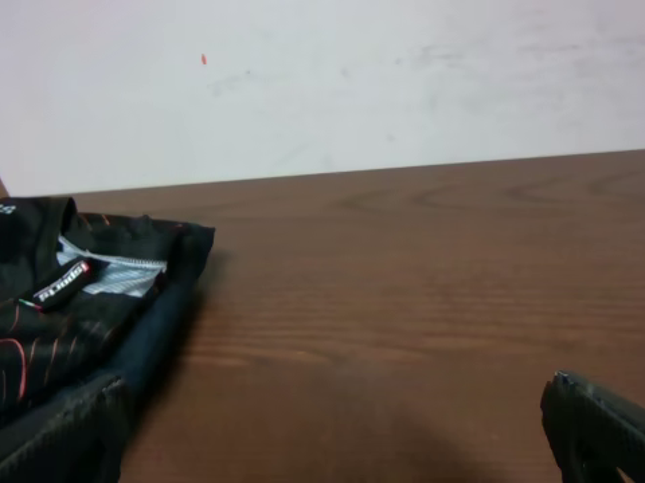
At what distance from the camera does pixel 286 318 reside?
367 mm

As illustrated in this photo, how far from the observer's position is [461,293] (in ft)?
1.203

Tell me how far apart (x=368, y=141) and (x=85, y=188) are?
1.418 ft

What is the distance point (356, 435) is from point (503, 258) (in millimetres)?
224

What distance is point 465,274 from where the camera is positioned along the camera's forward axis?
0.387 m

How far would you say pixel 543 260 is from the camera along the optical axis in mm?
391

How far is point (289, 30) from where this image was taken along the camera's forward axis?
0.528m

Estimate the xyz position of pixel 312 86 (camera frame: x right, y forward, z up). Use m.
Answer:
(-0.012, 0.560, 0.199)

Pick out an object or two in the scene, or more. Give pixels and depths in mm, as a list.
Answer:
- wall (376,81): 549 mm

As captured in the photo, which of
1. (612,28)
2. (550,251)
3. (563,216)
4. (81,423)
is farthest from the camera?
(612,28)

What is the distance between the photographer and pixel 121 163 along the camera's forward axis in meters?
0.642

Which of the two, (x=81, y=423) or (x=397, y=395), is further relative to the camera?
(x=397, y=395)

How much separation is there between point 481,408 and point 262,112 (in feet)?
1.496

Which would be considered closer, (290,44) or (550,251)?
(550,251)

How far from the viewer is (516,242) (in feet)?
1.380

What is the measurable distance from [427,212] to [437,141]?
0.142 meters

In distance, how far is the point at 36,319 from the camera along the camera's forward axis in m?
0.268

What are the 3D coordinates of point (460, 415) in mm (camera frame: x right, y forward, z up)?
(87, 269, -109)
